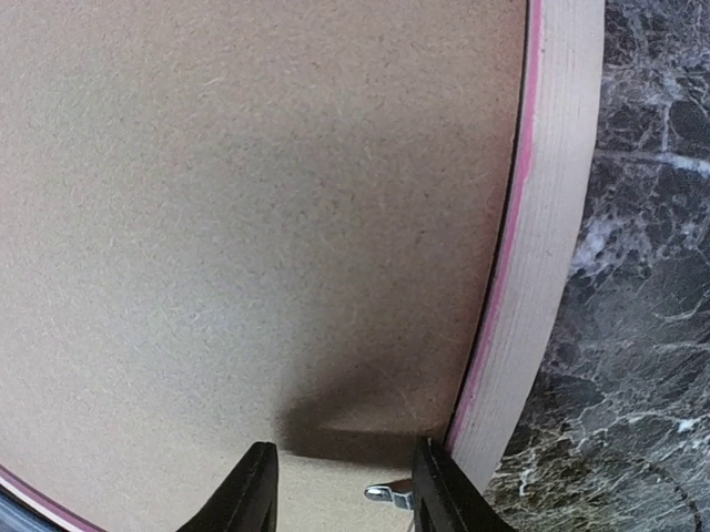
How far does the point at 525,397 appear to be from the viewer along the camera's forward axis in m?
0.09

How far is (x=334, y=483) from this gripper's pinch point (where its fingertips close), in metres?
0.03

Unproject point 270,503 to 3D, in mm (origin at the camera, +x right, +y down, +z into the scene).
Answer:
(-20, 62, 85)

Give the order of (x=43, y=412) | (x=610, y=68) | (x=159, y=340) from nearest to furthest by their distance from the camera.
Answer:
(x=610, y=68) → (x=159, y=340) → (x=43, y=412)

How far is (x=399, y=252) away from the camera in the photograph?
8.7cm

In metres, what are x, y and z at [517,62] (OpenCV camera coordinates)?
(0.040, -0.047, 0.073)

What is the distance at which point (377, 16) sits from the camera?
7.3 centimetres

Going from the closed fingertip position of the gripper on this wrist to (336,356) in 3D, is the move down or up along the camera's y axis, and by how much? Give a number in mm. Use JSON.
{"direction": "up", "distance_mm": 29}

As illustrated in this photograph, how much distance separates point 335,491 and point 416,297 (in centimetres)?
7.3

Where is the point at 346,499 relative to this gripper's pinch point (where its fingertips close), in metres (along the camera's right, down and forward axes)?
(0.000, 0.027, 0.018)

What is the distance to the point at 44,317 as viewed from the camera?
106 millimetres

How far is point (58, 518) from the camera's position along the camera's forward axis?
0.15 metres

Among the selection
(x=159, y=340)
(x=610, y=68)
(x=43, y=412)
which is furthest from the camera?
(x=43, y=412)

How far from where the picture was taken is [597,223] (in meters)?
0.08

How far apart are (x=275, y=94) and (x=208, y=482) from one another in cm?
12.9

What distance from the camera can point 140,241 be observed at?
93mm

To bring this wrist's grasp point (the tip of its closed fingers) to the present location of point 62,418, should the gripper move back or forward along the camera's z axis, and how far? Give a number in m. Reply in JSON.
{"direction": "forward", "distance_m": 0.027}

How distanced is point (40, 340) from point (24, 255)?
34 millimetres

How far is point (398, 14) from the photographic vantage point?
0.07 metres

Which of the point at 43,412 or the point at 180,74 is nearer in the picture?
the point at 180,74

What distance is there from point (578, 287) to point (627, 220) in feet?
0.08

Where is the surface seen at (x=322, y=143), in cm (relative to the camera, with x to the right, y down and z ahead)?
(-0.5, -2.8, 8.2)

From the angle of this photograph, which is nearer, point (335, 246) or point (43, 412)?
point (335, 246)

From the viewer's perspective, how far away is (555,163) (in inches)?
2.97

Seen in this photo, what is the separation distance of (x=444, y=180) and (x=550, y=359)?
0.199 ft

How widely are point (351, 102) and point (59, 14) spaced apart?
0.328 ft
